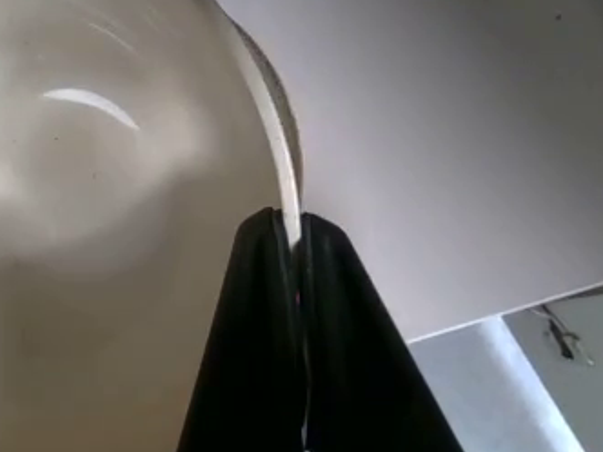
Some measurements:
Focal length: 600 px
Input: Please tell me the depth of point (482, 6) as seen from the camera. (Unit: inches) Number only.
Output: 9.1
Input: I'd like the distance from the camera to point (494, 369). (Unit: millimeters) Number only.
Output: 603
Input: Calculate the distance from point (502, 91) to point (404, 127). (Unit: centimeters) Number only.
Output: 3.7
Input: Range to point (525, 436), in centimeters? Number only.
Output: 58.7
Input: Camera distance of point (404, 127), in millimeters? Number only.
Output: 228
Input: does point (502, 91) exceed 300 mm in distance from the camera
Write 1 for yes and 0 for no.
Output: 0
